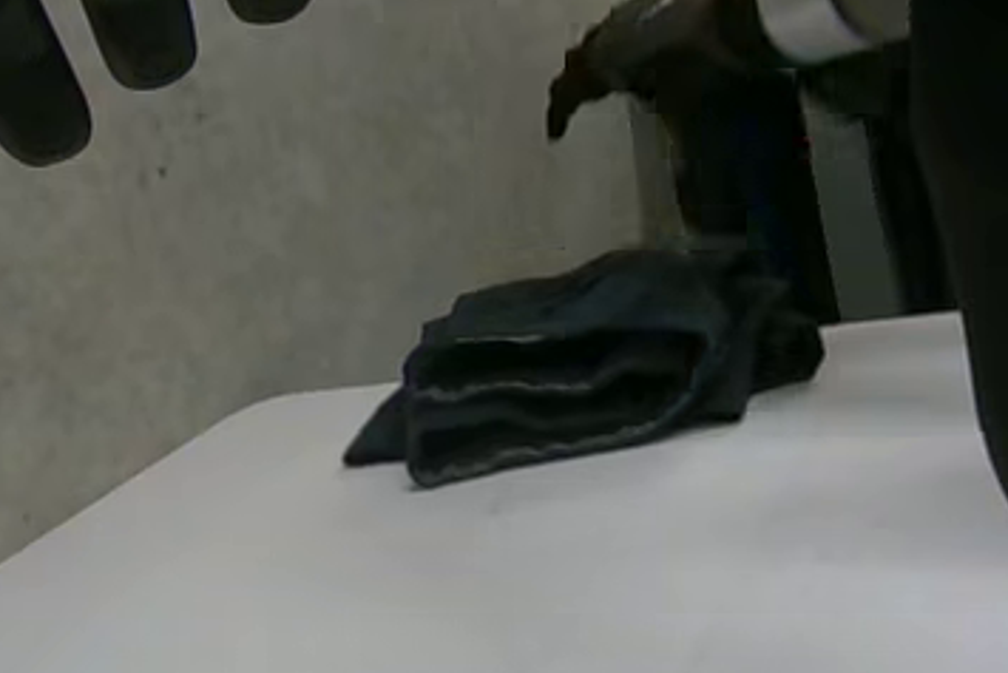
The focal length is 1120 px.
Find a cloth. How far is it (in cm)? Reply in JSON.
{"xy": [623, 350], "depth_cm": 61.2}
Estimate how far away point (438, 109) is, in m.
1.287
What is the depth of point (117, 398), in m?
0.878
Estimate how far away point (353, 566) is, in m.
0.585
